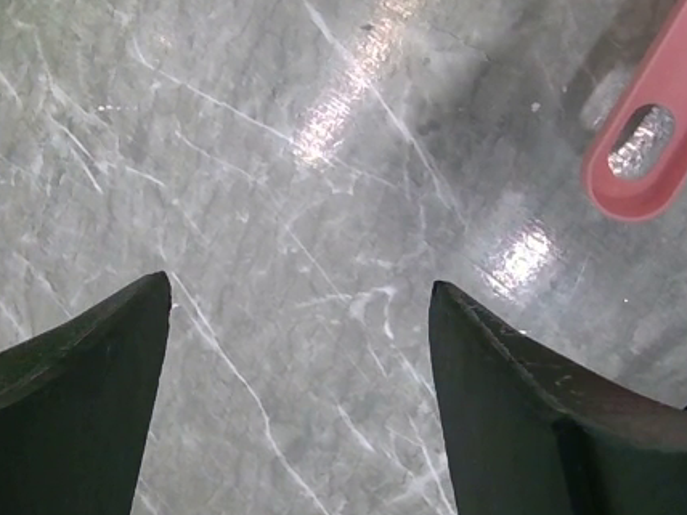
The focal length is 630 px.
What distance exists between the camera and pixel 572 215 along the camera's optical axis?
0.767ft

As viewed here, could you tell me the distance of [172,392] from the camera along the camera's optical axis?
32.0cm

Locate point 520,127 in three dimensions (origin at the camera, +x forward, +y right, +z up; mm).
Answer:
(227, 64, 47)

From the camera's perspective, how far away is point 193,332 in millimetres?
302

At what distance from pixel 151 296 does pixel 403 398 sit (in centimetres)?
17.3

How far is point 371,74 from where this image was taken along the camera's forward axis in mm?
234

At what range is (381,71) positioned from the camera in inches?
9.16

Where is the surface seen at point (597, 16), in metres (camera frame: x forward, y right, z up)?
(0.207, 0.085, 0.080)

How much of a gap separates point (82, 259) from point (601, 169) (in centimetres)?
23.8

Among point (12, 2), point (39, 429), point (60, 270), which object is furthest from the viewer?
point (60, 270)

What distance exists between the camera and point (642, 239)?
230 mm

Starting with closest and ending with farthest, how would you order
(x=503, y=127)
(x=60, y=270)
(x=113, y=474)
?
(x=113, y=474), (x=503, y=127), (x=60, y=270)

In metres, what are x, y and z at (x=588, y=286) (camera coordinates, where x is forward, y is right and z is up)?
(0.242, 0.093, -0.011)

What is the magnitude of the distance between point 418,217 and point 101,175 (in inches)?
5.76

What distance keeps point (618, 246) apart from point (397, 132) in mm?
92

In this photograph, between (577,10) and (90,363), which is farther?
(577,10)

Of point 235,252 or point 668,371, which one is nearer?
point 668,371

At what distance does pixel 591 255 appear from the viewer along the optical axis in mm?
237

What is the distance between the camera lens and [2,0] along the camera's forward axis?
265mm

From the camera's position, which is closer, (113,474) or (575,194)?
(113,474)

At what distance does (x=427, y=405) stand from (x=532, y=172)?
0.113 metres

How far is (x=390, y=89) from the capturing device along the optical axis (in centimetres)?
23.4

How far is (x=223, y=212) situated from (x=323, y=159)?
5.3 cm
